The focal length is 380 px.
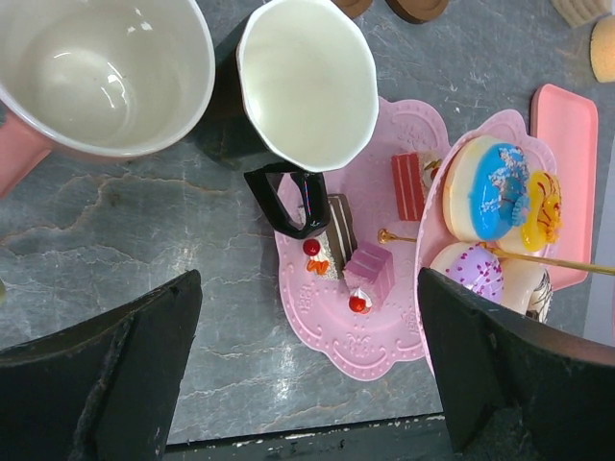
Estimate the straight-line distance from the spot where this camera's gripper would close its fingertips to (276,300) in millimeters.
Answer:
164

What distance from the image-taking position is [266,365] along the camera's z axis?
0.305 m

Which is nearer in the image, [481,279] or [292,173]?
[292,173]

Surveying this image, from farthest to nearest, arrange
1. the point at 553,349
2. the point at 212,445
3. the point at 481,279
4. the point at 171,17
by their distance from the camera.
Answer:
the point at 212,445 > the point at 481,279 > the point at 171,17 > the point at 553,349

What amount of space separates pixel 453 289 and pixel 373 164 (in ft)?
0.814

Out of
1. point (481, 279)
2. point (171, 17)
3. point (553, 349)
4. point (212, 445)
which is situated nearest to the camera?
point (553, 349)

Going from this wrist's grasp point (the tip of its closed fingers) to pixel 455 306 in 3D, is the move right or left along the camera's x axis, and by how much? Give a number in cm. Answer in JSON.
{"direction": "right", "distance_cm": 4.4}

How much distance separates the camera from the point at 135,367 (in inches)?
3.74

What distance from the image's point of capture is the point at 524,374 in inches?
2.93

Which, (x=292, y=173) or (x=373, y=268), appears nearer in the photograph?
(x=292, y=173)

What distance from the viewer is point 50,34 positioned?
0.637 ft

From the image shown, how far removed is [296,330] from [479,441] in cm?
20.5

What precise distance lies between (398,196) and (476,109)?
183 millimetres

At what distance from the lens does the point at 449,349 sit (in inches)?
4.52

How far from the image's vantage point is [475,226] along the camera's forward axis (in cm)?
23.1

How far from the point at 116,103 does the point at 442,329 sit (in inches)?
8.63

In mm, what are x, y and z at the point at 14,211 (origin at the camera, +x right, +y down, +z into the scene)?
(-164, -11, 205)

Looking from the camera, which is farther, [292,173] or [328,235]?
[328,235]

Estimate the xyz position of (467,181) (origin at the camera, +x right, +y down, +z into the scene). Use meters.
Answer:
(0.091, -0.029, 0.222)

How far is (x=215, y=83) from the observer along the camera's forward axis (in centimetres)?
17.7

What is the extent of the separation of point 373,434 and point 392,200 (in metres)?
0.239

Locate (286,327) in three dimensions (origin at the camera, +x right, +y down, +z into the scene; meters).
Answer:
(-0.022, 0.080, 0.314)

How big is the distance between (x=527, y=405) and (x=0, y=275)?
250 millimetres

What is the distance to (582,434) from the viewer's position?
0.062 meters

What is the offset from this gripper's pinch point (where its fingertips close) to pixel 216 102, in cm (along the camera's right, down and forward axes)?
(-4.5, -8.2, 3.3)

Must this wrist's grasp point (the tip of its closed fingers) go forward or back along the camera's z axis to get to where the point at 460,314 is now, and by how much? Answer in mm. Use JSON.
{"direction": "back", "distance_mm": 44}

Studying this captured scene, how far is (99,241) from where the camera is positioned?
0.230 metres
